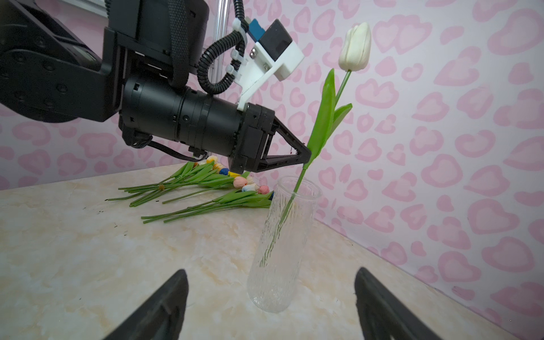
**Is the vase on the left or right of the gripper as seen in the photo?**
right

**Compared with the jaws, is the dark cylinder at (187,117) on the left or the right?**
left

**How far ahead along the tool axis is the vase from the TCP? Report lengths in m. Round it.**
0.14 m

**how far forward must the claw go to be level with the dark cylinder at (187,117)
Report lengths in m. Round it.**
0.12 m

